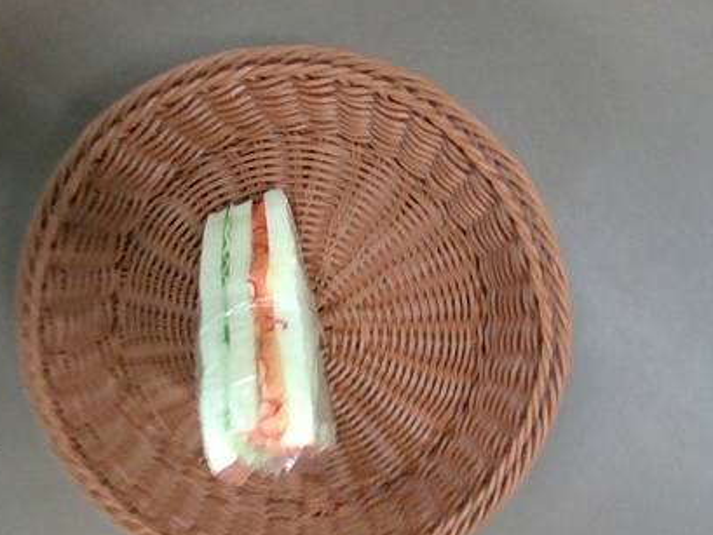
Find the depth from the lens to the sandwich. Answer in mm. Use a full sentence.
Along the camera's viewing axis, the sandwich is 314mm out.
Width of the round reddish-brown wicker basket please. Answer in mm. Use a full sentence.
The true width of the round reddish-brown wicker basket is 292mm.
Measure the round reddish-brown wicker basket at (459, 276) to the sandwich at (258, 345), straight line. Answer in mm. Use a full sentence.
The distance separating the round reddish-brown wicker basket and the sandwich is roughly 135mm.
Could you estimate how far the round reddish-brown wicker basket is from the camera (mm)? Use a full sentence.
Looking through the camera, the round reddish-brown wicker basket is about 388mm away.
